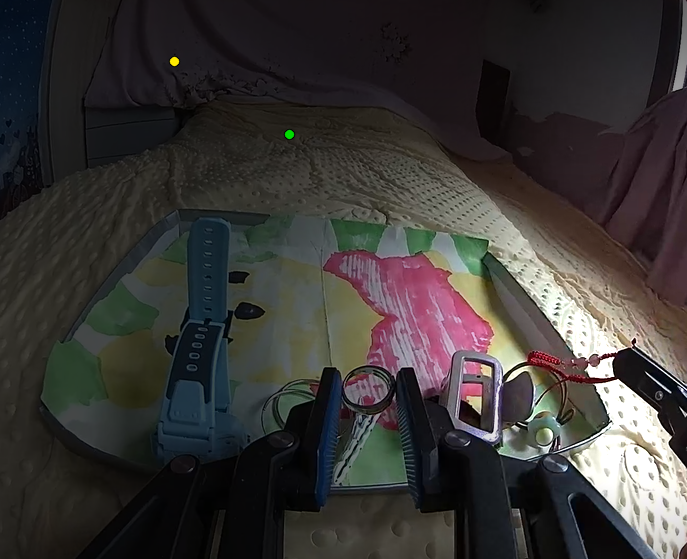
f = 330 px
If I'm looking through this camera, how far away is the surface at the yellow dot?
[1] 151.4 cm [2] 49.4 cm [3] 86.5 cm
3
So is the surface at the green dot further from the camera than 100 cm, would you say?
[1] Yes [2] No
2
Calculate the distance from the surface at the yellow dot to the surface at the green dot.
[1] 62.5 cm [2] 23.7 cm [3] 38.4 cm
1
